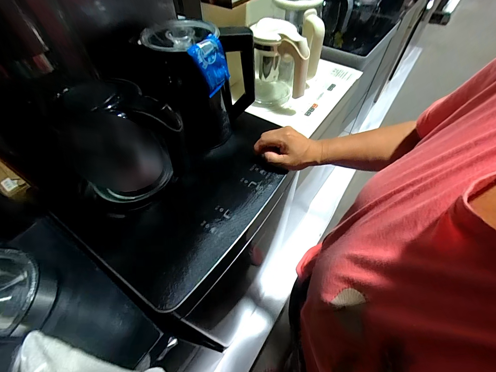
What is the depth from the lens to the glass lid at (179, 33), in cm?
35.2
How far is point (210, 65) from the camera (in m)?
0.34
